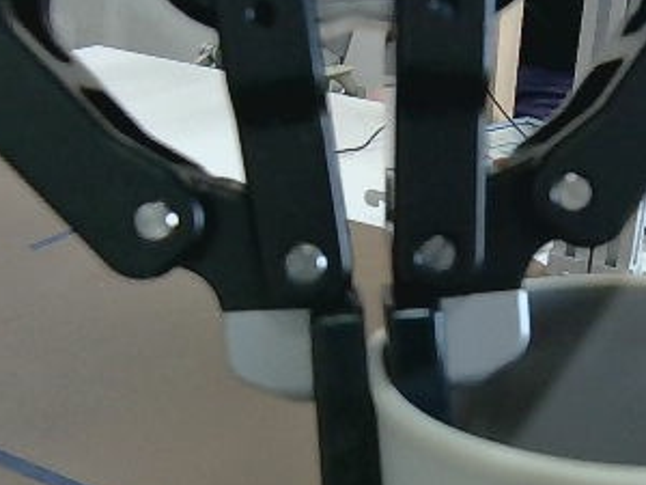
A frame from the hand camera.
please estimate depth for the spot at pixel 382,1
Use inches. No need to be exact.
Maybe 5 in.
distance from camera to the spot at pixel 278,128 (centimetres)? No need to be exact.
Its depth is about 13 cm.
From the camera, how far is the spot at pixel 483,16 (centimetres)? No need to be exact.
I'd say 12 cm.
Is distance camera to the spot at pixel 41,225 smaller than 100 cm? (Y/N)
Y
